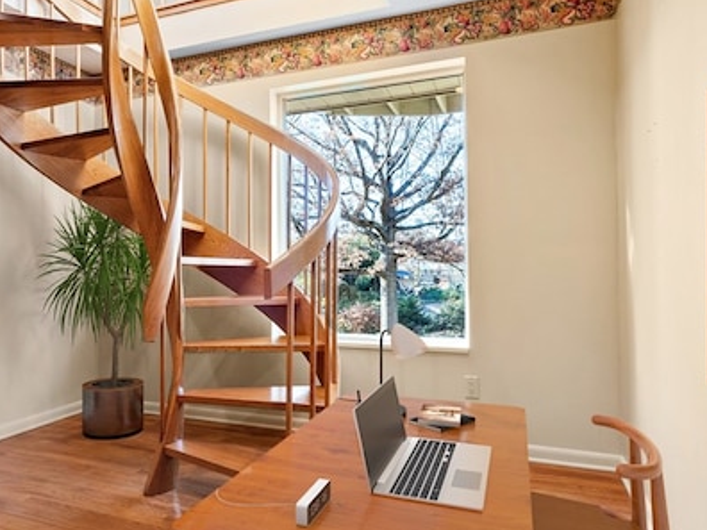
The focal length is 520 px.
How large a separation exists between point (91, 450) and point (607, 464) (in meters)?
3.08

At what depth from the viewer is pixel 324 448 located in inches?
55.2

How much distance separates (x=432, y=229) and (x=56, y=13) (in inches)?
116

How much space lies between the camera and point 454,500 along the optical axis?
3.66 feet

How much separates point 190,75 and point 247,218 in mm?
1223

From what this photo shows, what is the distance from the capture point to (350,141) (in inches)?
147

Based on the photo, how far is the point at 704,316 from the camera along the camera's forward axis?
1.85 meters

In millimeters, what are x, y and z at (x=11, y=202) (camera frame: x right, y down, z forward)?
(-2418, -445, 3312)

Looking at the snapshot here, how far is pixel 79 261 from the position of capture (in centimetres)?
330

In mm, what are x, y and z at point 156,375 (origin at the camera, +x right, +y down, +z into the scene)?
(-1616, 903, 4003)

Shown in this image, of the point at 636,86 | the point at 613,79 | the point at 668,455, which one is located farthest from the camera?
the point at 613,79

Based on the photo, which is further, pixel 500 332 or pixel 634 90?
pixel 500 332

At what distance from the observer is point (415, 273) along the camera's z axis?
3.61m

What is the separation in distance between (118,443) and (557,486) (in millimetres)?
2630

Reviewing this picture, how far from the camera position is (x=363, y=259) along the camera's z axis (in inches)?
146

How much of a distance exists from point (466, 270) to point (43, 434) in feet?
10.1

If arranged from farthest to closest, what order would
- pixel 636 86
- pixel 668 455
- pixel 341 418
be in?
pixel 636 86 → pixel 668 455 → pixel 341 418

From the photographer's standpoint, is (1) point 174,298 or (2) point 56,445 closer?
(1) point 174,298

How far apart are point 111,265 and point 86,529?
168 centimetres

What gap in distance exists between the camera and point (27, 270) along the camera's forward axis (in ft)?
11.3

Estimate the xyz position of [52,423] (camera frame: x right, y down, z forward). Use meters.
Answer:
(-2.26, 1.19, 3.55)

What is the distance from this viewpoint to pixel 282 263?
2287 millimetres
